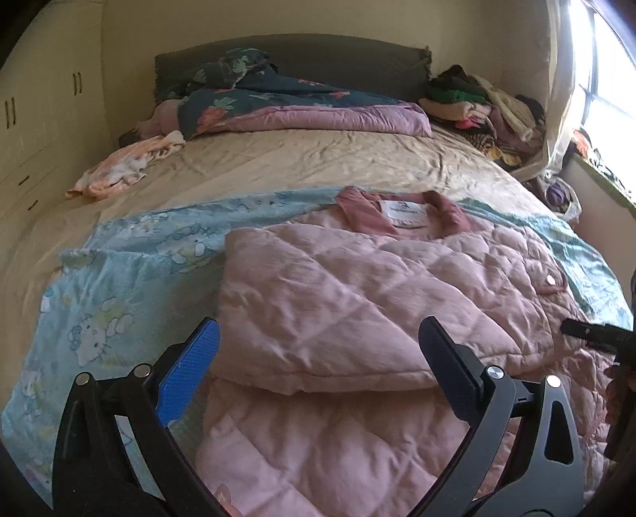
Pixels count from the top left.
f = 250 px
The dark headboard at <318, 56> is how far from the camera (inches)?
51.7in
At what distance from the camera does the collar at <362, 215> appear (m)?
0.346m
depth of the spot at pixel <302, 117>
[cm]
92.4cm
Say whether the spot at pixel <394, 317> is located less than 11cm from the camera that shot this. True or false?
false
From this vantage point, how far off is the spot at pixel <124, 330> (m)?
0.223m
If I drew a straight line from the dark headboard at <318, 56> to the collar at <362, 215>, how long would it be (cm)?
164.3cm
